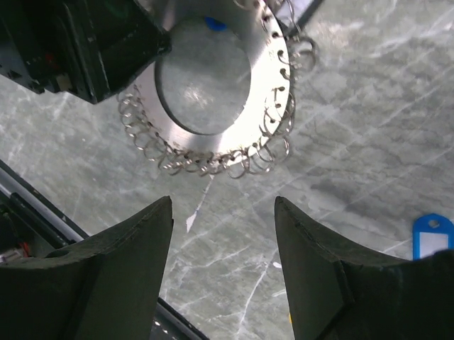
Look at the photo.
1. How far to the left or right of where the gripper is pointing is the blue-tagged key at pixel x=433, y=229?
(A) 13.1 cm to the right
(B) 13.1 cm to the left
A
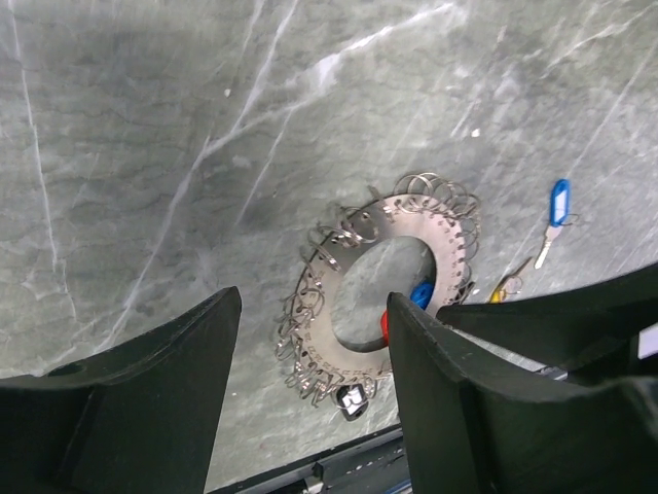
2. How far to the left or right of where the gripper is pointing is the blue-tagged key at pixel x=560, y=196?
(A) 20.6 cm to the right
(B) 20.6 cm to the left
A
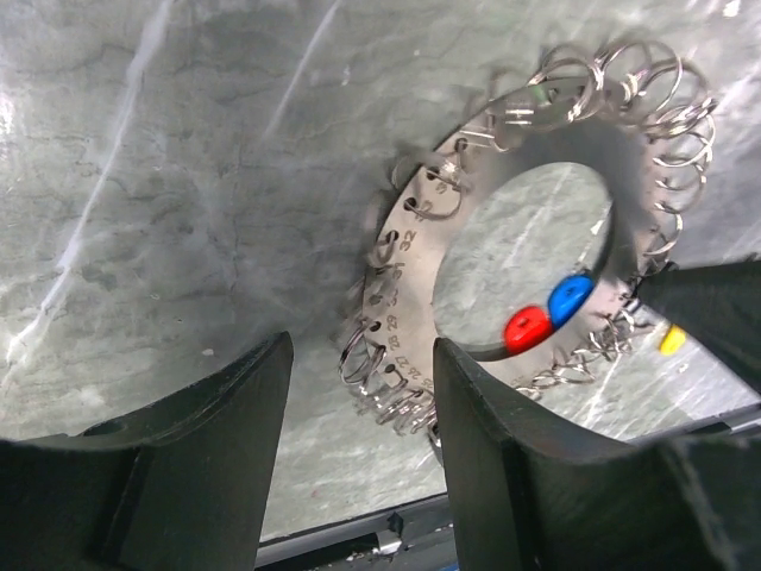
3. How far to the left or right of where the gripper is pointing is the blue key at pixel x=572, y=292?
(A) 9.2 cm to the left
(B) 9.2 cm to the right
B
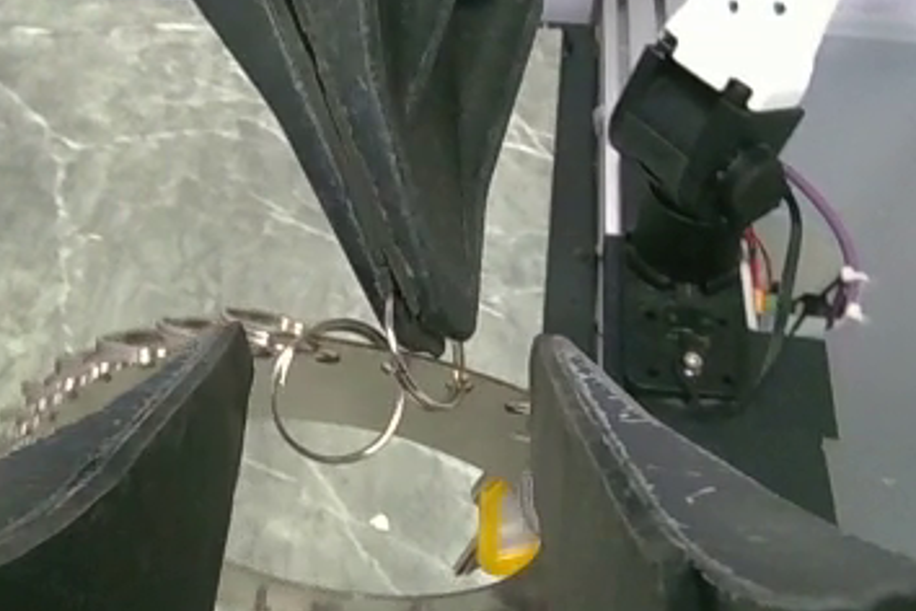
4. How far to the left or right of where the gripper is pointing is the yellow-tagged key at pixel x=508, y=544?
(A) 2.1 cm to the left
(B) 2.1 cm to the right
B
